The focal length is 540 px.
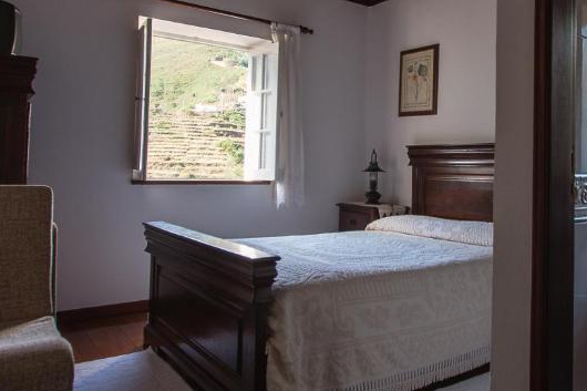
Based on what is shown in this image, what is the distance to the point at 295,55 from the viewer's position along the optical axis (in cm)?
442

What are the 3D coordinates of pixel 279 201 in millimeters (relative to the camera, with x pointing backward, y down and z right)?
(-4489, 35, -85)

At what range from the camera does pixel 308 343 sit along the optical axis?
2.17 meters

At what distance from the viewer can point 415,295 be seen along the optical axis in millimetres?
2384

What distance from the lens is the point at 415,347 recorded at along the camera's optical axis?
239 cm

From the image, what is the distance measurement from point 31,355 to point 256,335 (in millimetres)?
687

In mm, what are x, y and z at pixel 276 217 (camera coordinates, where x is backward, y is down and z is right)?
(-4596, 173, -113)

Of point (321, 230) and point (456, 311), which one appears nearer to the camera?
point (456, 311)

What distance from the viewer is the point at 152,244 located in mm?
3119

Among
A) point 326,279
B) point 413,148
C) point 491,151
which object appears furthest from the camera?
point 413,148

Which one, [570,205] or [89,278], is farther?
[89,278]

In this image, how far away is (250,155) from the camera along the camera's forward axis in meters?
4.65

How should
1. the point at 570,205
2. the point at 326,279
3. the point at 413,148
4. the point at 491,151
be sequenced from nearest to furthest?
the point at 570,205 < the point at 326,279 < the point at 491,151 < the point at 413,148

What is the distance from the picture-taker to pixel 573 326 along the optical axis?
149cm

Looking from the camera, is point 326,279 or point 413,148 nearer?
point 326,279

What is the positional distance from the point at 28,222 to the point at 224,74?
96.9 inches

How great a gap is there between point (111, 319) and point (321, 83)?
2.41m

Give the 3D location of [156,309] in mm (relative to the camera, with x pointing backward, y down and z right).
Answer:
(-3125, 593, -692)

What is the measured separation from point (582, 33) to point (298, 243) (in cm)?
198

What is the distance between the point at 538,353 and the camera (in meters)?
1.39

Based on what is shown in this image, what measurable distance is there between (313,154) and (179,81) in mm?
1232

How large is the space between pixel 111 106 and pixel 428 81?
2.35m

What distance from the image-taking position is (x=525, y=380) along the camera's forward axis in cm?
144
